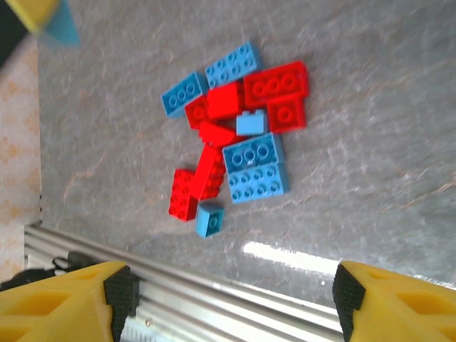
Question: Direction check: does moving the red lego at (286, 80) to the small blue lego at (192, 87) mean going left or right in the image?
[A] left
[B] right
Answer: A

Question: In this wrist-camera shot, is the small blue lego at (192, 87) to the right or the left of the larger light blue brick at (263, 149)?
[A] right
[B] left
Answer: B

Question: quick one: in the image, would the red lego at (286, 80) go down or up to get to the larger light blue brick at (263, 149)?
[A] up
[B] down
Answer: B

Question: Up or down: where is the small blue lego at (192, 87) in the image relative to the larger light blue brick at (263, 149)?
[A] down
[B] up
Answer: B

